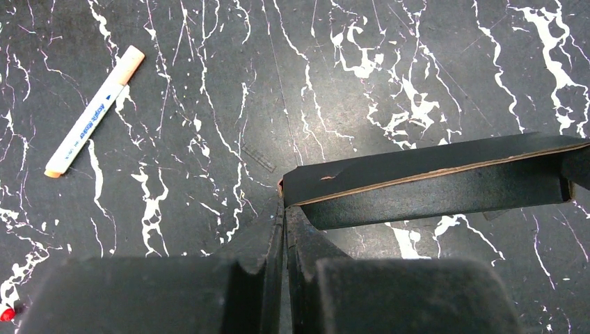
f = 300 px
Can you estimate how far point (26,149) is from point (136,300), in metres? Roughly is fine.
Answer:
0.30 metres
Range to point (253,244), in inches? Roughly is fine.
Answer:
3 inches
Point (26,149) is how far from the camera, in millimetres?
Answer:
246 millimetres
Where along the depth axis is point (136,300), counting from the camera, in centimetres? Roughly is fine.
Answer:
3 centimetres
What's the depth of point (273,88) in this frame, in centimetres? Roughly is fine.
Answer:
23 centimetres
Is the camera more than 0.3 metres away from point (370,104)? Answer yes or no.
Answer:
no
